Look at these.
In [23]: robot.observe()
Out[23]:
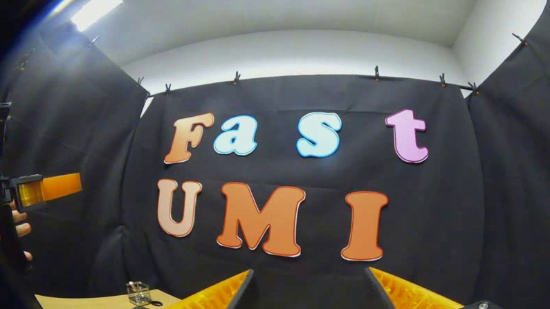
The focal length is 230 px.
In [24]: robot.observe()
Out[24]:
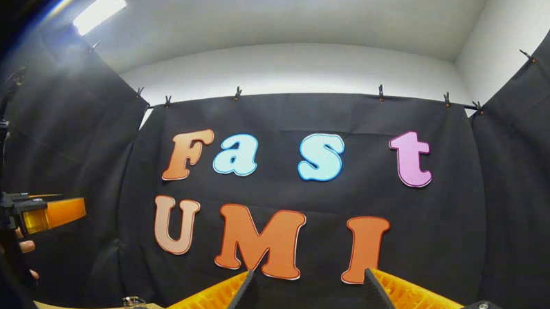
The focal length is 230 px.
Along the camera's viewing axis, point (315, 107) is 1.09 m out.
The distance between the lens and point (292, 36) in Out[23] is 2.15 m.
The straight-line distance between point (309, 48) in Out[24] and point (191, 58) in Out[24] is 1.40 m.
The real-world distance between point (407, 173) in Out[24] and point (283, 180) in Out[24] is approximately 0.54 m.
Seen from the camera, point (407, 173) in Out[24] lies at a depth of 0.80 m.
